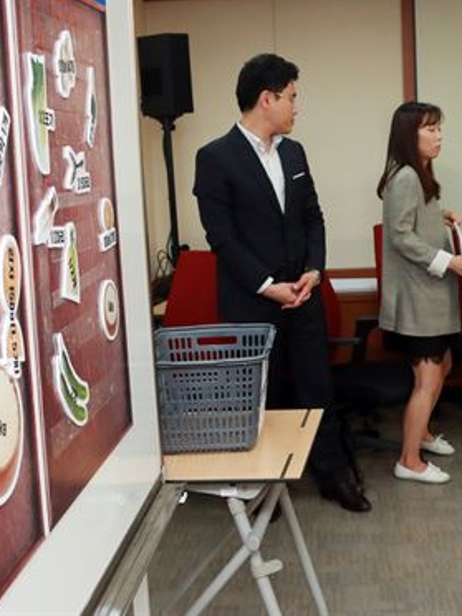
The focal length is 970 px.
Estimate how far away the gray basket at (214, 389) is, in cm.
215.6
